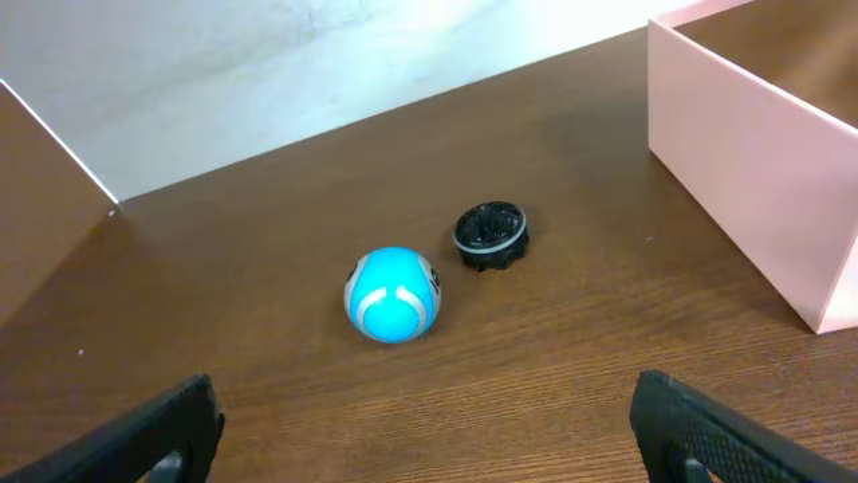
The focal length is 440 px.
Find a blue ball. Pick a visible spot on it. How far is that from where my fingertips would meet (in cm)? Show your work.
Where the fingertips would meet: at (425, 396), depth ≈ 9.5 cm
Blue ball: at (392, 297), depth ≈ 25.0 cm
Ahead = object depth − fingertip depth = 25.0 − 9.5 = 15.5 cm
Right of the fingertips ≈ -2.1 cm
Down from the fingertips ≈ -0.2 cm
Total distance = √(ahead² + right² + down²) = √(15.5² + (-2.1)² + (-0.2)²) = 15.6 cm
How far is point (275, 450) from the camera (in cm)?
25.5
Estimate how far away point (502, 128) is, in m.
0.453
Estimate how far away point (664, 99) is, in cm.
29.9
